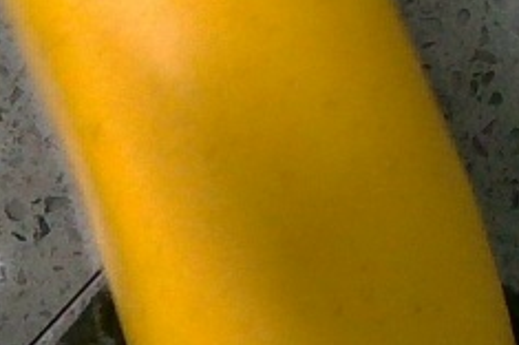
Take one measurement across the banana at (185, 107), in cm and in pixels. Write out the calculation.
Actual span ≈ 3.5 cm
Edge pixels: (64, 146), (408, 38)
Span in pixels = √((408 − 64)² + (146 − 38)²) = 361 px
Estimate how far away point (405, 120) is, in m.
0.082
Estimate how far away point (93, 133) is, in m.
0.081
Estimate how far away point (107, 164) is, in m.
0.081
